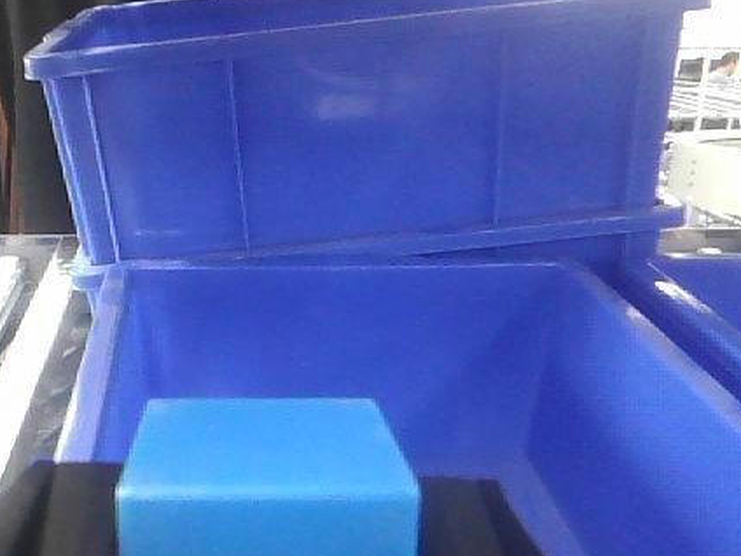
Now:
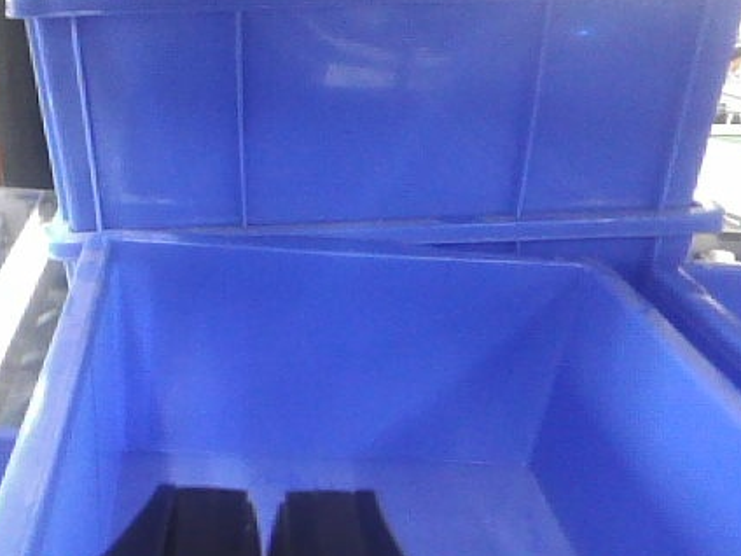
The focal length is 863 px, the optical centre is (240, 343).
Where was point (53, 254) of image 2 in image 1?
[77, 286]
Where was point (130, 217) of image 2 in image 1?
[144, 248]
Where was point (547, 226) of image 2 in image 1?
[524, 231]
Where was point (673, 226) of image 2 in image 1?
[639, 223]
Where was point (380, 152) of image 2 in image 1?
[366, 175]
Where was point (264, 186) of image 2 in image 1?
[264, 212]
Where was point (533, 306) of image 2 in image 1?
[517, 305]
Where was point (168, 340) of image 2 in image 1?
[186, 357]
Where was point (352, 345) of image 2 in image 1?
[353, 351]
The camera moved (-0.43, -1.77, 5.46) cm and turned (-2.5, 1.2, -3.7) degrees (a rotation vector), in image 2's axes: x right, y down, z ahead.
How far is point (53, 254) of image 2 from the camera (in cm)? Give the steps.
Match in image 1: (77, 286)
Lens distortion: small
Without the rotation = (77, 286) rotated by (2.5, -1.2, 3.7) degrees = (63, 237)
Shift in y = 237 - 254 = -17 px
Pixels from centre = 237 - 343 = -106 px
Depth = (focal length * move down - pixels from centre * move ahead) / shift = (863 * (-1.77) - (-106) * 5.46) / (-17) = (-1527.51 - (-578.76)) / (-17) = -948.75 / (-17) = 55.8 cm
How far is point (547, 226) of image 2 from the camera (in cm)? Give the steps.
Match in image 1: (524, 231)
Lens distortion: small
Without the rotation = (524, 231) rotated by (2.5, -1.2, 3.7) degrees = (514, 211)
Shift in x = 514 - 547 = -33 px
Pixels from centre = 514 - 240 = 274 px
Depth = (focal length * move right - pixels from centre * move ahead) / shift = (863 * (-0.43) - 274 * 5.46) / (-33) = (-371.09 - 1496.04) / (-33) = -1867.13 / (-33) = 56.6 cm
